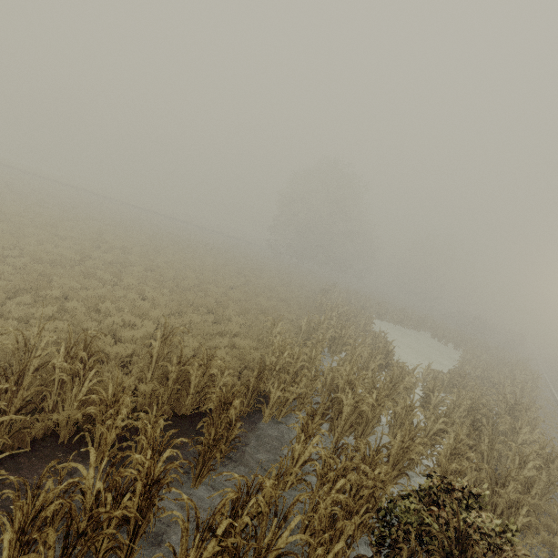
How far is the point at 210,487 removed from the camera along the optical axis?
5.64 meters

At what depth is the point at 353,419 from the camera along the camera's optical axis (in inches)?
315

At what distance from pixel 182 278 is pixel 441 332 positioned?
2904 centimetres

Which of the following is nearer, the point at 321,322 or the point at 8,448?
the point at 8,448

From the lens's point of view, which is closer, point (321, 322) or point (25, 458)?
point (25, 458)

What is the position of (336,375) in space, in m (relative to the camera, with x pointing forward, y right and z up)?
(9.58, 1.90, -3.17)

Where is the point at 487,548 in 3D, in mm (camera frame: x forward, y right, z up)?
(4277, 3079, -3970)

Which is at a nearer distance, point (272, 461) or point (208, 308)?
point (272, 461)

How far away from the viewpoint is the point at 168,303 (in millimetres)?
12372

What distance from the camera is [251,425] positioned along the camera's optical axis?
768cm

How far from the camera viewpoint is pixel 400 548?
476cm

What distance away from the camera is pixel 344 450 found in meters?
6.63

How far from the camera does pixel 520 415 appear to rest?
1286cm

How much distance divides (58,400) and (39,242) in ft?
39.9

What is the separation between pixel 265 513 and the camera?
4065 mm

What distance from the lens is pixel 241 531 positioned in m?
4.24

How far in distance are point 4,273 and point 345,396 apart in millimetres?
11907

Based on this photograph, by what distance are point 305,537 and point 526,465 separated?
8.19 m

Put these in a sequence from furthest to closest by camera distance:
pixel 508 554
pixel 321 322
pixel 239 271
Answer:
pixel 239 271 → pixel 321 322 → pixel 508 554

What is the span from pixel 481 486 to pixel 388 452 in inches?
153

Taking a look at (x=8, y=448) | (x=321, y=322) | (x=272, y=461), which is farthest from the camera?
(x=321, y=322)

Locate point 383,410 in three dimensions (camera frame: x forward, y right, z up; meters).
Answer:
(7.97, 2.88, -3.59)
